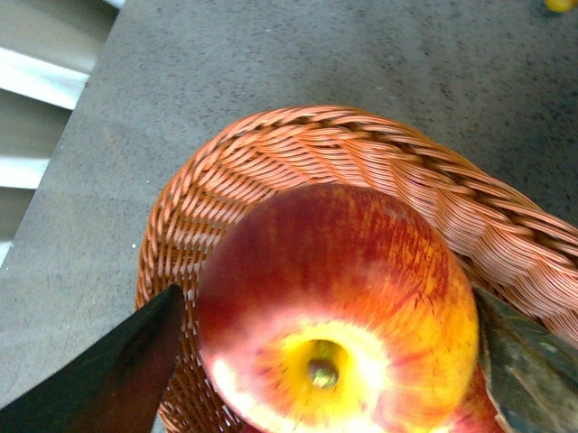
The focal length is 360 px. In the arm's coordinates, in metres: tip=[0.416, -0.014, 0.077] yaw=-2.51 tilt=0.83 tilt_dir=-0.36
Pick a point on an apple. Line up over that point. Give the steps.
Apple: at (338, 316)
Where the gripper would land: (319, 297)
Gap right in the image ≈ 0.013 m
Gap up in the image ≈ -0.002 m
Image right, in the arm's axes = (cos(yaw), sin(yaw)) = (cos(-2.51), sin(-2.51)) = (-0.807, -0.590)
Image up, in the arm's axes = (-sin(yaw), cos(yaw)) = (0.590, -0.807)
Move = gap right × image right + gap up × image up = 0.013 × (-0.807, -0.590) + (-0.002) × (0.590, -0.807) = (-0.012, -0.006) m
Goal = tip + move = (0.416, -0.014) + (-0.012, -0.006) = (0.404, -0.020) m
Distance to move = √((-0.012)² + (-0.006)²) = 0.013 m
Lined up to begin with (within 0.02 m)? 0.013 < 0.02, so yes
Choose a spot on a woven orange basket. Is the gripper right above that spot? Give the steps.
Woven orange basket: at (517, 252)
Where the gripper would land: (319, 297)
Gap right in the image ≈ 0.053 m
Gap up in the image ≈ 0.017 m
Image right, in the arm's axes = (cos(yaw), sin(yaw)) = (cos(-2.51), sin(-2.51)) = (-0.807, -0.590)
Image up, in the arm's axes = (-sin(yaw), cos(yaw)) = (0.590, -0.807)
Move = gap right × image right + gap up × image up = 0.053 × (-0.807, -0.590) + 0.017 × (0.590, -0.807) = (-0.033, -0.045) m
Goal = tip + move = (0.416, -0.014) + (-0.033, -0.045) = (0.383, -0.059) m
Distance to move = √((-0.033)² + (-0.045)²) = 0.056 m
Lined up (within 0.02 m)? 0.056 ≥ 0.02, so no
